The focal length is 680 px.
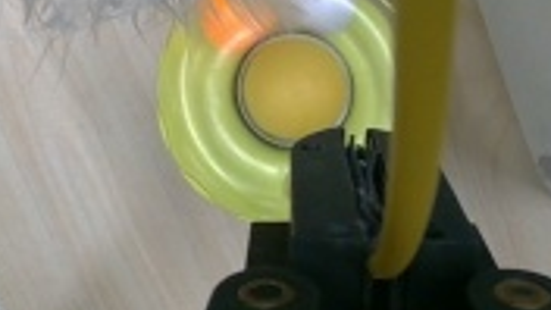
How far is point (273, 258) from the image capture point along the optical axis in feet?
0.31

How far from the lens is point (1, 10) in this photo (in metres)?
0.30

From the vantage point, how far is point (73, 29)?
0.985 ft

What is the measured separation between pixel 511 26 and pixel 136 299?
0.680 feet

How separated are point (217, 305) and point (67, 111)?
251 millimetres

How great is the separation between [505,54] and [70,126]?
0.20 meters

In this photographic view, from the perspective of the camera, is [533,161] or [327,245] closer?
[327,245]

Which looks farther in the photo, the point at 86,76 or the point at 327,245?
the point at 86,76

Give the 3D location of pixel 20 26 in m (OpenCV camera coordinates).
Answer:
(-0.111, -0.056, 0.299)

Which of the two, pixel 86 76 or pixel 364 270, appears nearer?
pixel 364 270

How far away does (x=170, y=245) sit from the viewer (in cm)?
31.9

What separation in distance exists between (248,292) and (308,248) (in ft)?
0.03

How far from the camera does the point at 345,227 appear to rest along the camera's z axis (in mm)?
84

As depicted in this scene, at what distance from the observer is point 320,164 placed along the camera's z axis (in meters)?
0.11

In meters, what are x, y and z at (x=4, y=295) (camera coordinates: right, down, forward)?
(-0.125, 0.065, 0.320)

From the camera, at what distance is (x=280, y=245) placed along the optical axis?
9.6 cm

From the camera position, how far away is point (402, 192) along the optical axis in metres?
0.07
